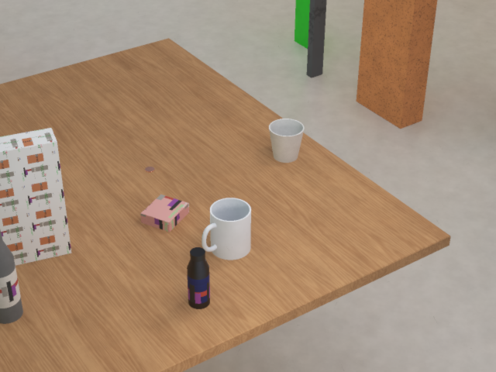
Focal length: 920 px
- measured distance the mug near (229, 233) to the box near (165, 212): 20 centimeters
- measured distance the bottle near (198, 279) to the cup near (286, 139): 57 centimeters
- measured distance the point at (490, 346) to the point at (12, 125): 152 centimeters
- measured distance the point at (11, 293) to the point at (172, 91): 99 centimeters
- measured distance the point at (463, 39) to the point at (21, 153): 318 centimeters
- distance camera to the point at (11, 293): 176 centimeters
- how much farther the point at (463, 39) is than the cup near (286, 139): 229 centimeters
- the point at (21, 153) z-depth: 181 centimeters
